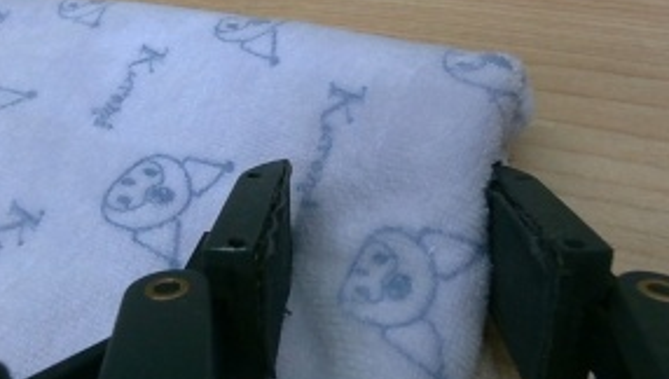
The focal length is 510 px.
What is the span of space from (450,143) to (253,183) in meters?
0.03

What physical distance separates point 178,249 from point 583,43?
11.5 centimetres

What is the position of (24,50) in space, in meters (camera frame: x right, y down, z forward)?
(-0.080, -0.036, 0.131)

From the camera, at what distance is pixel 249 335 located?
0.216 feet

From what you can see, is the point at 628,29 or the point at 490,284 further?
the point at 628,29

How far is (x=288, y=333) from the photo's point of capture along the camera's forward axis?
0.245 ft

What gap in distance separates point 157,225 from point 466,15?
108mm

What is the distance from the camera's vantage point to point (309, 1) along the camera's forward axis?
0.541 ft

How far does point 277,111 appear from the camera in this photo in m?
0.09

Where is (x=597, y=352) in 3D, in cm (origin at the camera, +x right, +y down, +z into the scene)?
(3.4, 2.1, 6.7)

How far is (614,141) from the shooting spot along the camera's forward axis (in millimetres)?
118

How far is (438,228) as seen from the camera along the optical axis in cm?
7.6

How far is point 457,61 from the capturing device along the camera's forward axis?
0.09 meters

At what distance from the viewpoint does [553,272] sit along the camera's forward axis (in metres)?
0.06

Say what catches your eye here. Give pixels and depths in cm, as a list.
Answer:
- towel (83, 150): 10.1 cm

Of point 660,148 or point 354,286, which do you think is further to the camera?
point 660,148

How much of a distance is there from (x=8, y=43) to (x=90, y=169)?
64 mm

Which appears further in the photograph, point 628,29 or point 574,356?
point 628,29
